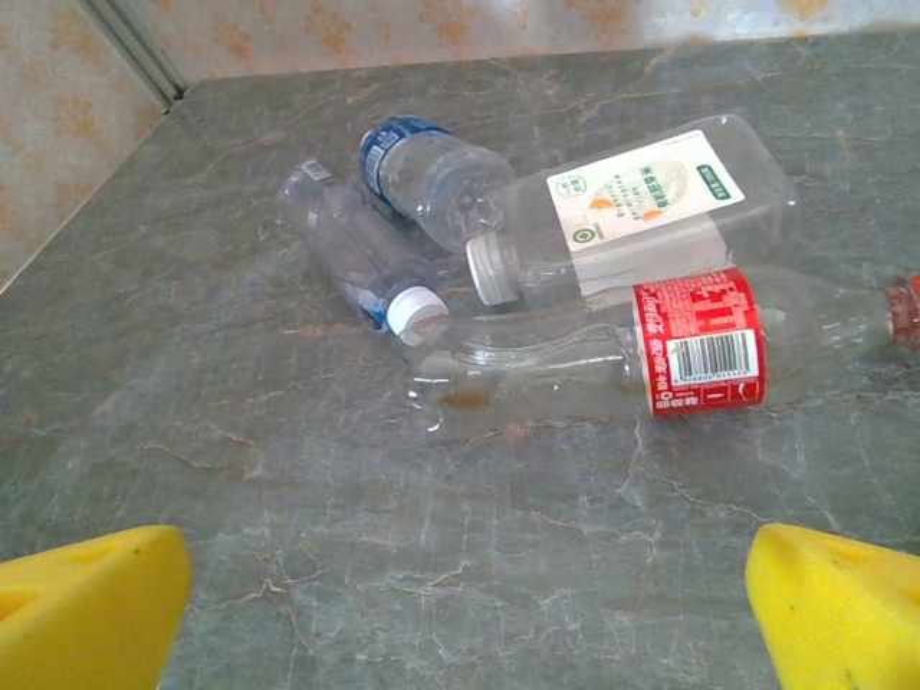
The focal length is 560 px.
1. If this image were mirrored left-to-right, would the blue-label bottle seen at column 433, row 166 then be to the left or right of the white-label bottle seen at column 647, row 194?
right
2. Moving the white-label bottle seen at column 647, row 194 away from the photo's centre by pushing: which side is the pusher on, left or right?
left
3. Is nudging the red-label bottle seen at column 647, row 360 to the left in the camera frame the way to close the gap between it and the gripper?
yes
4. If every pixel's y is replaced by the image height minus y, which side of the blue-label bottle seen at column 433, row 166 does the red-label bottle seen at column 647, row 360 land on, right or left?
right
